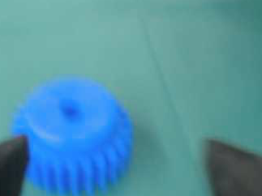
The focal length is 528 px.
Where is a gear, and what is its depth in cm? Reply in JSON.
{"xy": [74, 136], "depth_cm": 32.4}
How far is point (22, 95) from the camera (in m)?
0.409
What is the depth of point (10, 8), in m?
0.487
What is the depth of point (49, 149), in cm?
32.6
